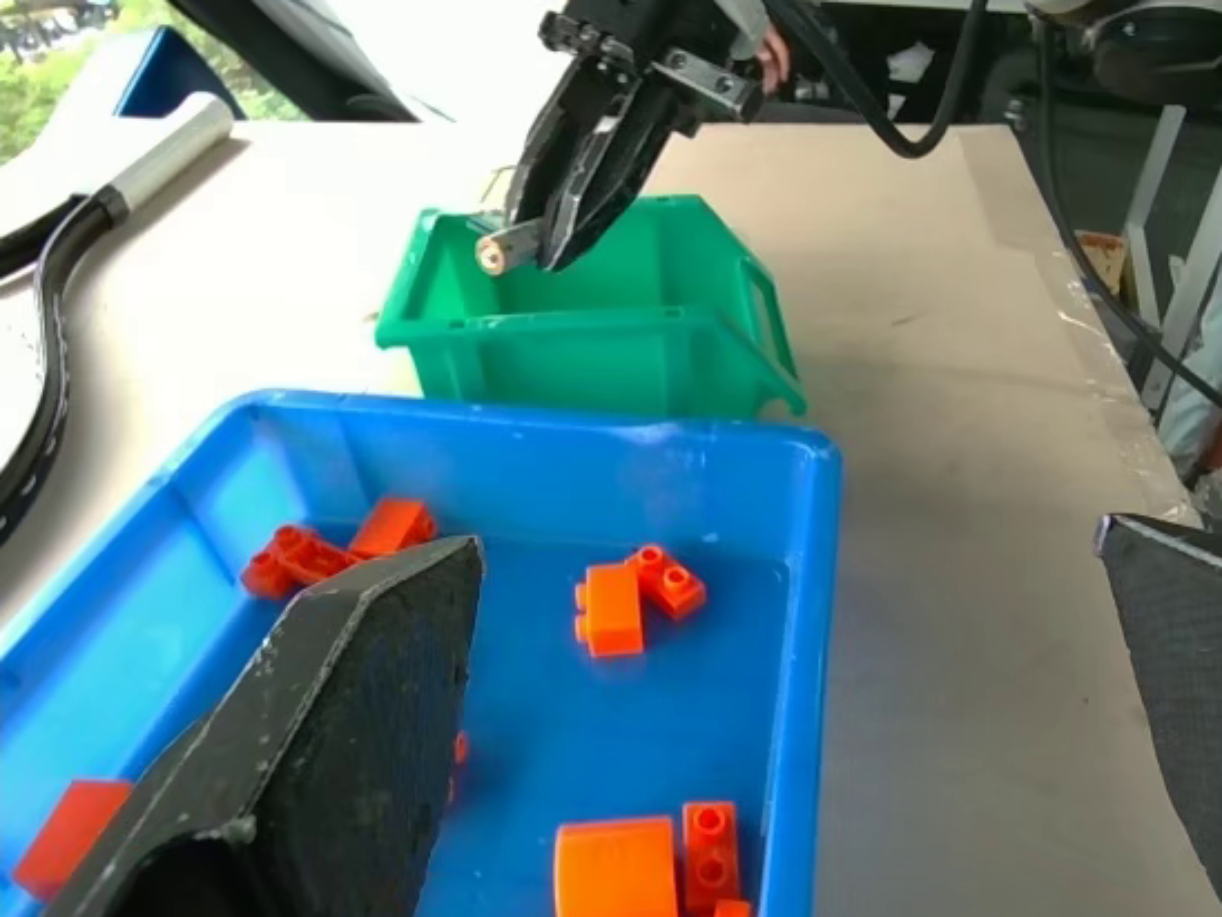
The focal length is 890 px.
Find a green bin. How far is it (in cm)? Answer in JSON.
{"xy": [589, 338], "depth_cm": 33.0}
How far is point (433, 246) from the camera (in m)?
0.378
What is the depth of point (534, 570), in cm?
32.9
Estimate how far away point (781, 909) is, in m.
0.186
